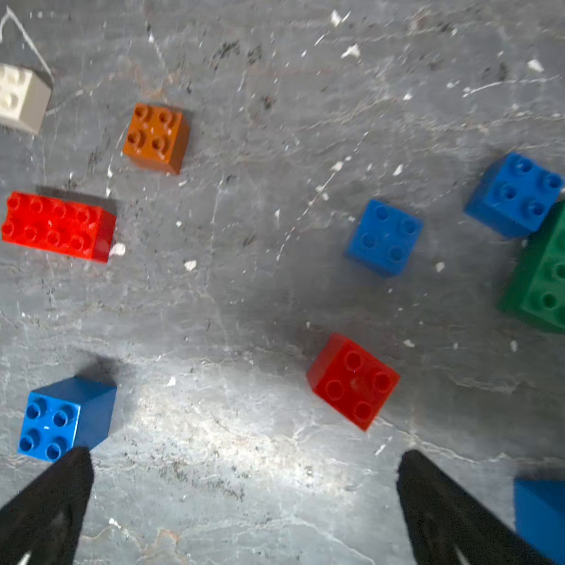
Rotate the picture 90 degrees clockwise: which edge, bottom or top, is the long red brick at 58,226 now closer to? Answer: Top
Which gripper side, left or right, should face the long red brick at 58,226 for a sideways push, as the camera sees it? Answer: Left
